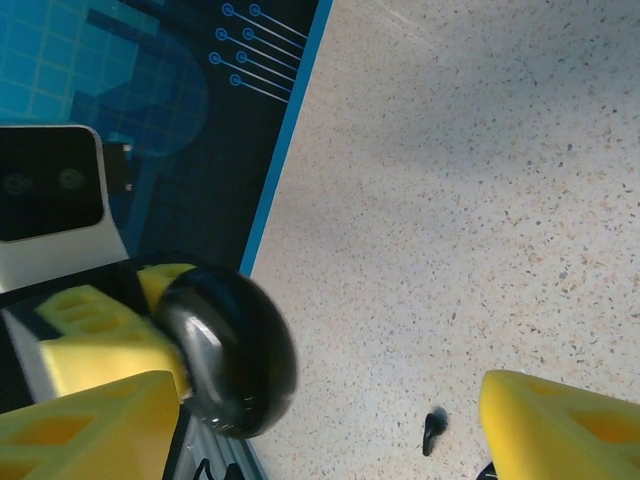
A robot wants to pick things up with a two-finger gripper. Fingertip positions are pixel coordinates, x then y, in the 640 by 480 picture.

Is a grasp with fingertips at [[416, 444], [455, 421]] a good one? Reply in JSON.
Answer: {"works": false, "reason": "slips"}

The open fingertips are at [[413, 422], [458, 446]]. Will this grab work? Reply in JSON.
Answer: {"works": true}

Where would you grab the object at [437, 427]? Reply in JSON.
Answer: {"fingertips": [[416, 432], [454, 435]]}

